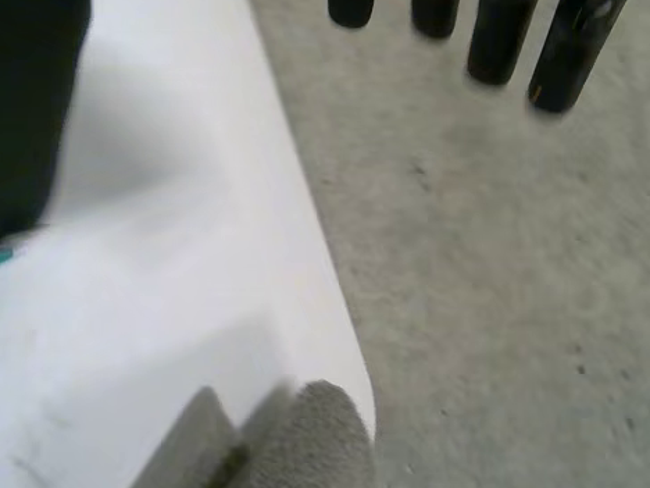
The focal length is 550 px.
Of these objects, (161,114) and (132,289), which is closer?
(132,289)

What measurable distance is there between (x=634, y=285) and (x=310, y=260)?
0.982 ft

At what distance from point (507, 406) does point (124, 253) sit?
457 millimetres

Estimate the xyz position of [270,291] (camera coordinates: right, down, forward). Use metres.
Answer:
(-0.038, 0.032, 0.384)

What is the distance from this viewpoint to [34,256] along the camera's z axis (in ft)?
0.631

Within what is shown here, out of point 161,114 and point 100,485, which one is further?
point 161,114

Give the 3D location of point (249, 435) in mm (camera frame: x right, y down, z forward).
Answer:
(-41, 103, 301)

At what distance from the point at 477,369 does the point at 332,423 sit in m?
0.312

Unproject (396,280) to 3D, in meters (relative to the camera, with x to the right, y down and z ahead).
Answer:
(0.072, 0.036, 0.550)

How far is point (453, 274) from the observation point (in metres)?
0.536

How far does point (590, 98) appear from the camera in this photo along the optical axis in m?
0.459

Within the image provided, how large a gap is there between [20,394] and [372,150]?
1.285ft

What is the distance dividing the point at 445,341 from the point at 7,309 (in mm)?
449

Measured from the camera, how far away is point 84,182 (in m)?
0.226

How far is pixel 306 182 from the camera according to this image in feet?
1.747

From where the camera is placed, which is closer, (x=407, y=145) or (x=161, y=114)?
(x=161, y=114)

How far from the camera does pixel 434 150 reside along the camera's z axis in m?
0.503

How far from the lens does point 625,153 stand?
1.532 feet

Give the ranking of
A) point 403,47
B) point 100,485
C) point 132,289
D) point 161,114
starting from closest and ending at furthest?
point 100,485 → point 132,289 → point 161,114 → point 403,47

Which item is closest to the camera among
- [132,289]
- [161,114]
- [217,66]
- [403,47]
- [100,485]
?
[100,485]

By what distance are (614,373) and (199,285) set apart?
43.3cm

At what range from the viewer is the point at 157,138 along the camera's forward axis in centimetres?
28.7

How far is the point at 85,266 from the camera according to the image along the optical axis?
0.706 feet
